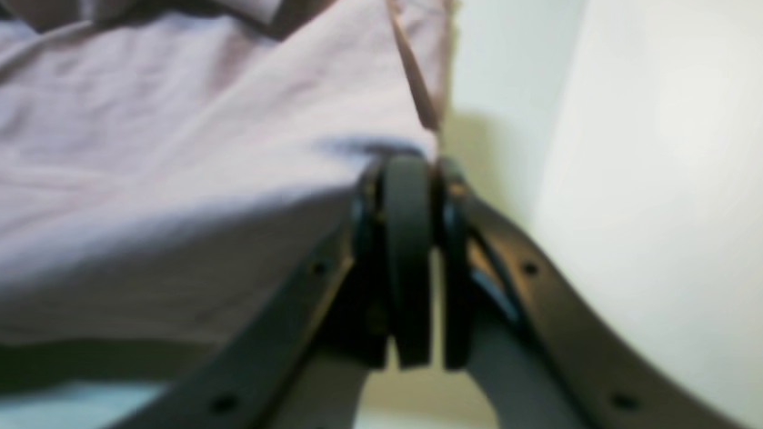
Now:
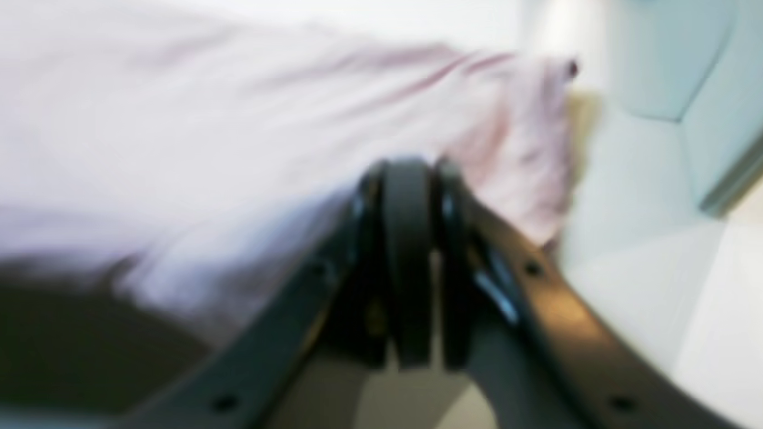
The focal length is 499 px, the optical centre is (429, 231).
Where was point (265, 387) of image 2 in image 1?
on the gripper
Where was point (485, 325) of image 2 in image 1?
on the gripper
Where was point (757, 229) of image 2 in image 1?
out of view
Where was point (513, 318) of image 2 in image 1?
on the gripper
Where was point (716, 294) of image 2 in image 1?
out of view
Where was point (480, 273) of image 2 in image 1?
on the gripper
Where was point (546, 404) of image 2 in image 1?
on the gripper
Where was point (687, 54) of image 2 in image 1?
out of view
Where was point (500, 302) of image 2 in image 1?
on the gripper
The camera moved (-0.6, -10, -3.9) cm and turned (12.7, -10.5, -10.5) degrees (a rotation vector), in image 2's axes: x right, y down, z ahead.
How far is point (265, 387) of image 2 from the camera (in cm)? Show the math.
Same point in image 1: it moves with the camera, so can't triangulate
Estimated depth: about 6.1 cm
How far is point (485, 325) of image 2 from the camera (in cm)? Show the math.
Same point in image 1: it moves with the camera, so can't triangulate
Estimated depth: about 8.8 cm
